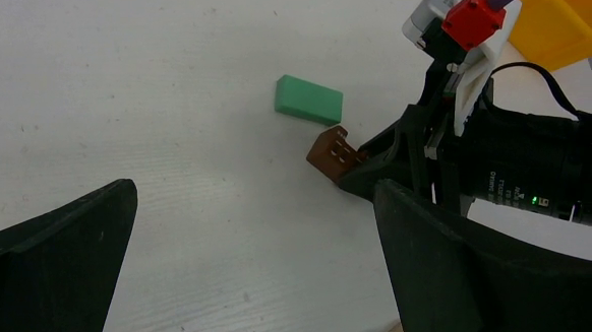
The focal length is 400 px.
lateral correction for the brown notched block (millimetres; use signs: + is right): +58
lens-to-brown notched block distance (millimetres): 323
